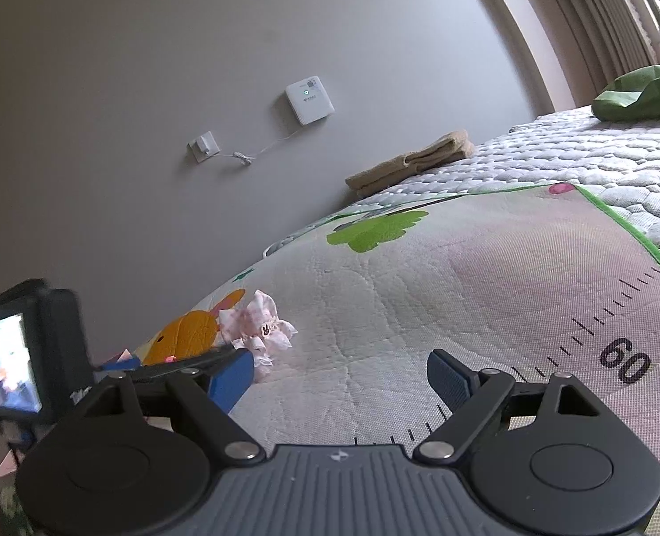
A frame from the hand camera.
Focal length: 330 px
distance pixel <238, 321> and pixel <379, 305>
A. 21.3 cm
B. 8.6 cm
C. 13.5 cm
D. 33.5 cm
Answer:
C
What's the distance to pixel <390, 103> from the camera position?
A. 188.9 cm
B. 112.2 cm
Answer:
B
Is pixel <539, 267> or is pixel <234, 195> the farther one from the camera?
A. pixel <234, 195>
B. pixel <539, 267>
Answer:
A
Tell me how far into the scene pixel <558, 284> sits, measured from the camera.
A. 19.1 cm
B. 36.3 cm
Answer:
A
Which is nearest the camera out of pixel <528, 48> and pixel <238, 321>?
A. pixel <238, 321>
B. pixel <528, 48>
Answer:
A
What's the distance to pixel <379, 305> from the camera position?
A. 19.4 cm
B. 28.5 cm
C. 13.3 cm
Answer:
B
